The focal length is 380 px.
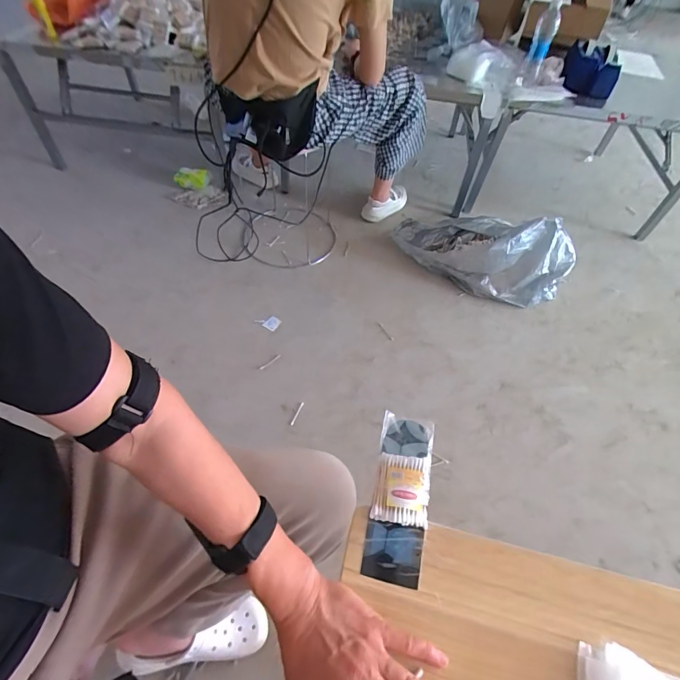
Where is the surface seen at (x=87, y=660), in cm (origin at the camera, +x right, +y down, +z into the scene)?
(-26.0, 33.0, 39.4)

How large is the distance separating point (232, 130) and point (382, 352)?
725 mm

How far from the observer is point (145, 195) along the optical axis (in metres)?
1.557

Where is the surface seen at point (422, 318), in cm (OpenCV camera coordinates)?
(26.8, -7.1, 124.8)

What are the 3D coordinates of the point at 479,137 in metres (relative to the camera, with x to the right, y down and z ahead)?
(0.497, -0.722, 1.365)

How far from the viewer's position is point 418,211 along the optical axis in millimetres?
1694

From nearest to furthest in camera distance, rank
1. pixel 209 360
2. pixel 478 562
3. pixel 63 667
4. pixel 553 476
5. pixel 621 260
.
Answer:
pixel 63 667, pixel 478 562, pixel 553 476, pixel 209 360, pixel 621 260

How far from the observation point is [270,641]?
75.5 centimetres

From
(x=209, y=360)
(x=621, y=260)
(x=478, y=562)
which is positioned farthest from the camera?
(x=621, y=260)

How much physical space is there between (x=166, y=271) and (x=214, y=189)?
42.6 centimetres

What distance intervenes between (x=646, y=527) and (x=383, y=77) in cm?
132.2

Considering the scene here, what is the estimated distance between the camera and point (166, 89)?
1340mm

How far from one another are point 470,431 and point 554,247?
2.197ft

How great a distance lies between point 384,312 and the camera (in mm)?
1244

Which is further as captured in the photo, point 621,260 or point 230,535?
point 621,260

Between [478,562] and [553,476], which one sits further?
[553,476]

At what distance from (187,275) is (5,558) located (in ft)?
3.825

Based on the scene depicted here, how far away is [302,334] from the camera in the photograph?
1.186 metres

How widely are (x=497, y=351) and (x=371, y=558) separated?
3.075 feet

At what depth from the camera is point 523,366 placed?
1163mm

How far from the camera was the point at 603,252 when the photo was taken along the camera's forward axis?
5.006 feet

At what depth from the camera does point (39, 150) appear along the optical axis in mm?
1504

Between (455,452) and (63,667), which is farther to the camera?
(455,452)
